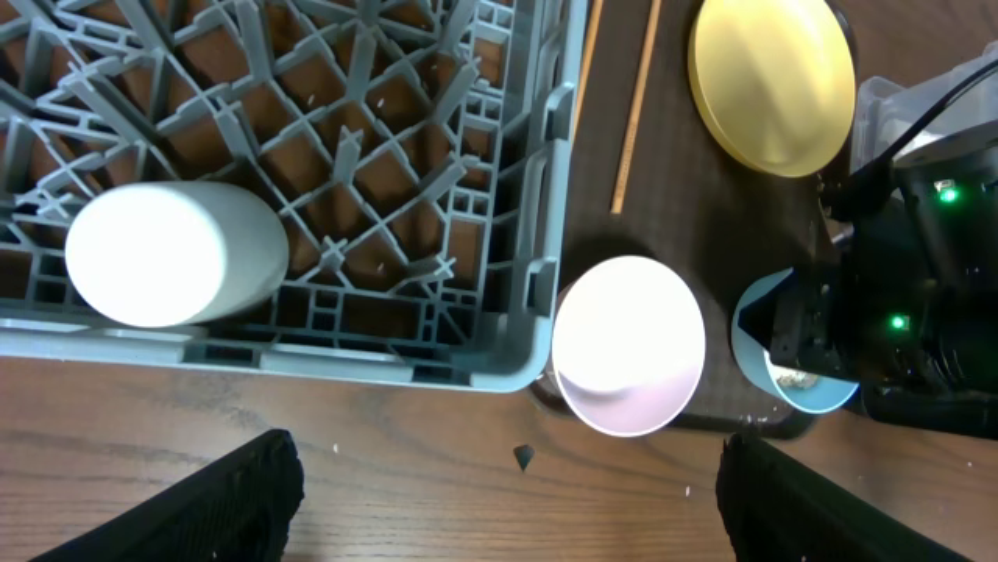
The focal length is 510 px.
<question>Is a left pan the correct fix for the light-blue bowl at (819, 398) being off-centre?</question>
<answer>no</answer>
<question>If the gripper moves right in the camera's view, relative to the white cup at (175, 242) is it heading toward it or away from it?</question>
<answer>away from it</answer>
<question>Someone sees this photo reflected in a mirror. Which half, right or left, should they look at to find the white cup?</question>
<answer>right</answer>
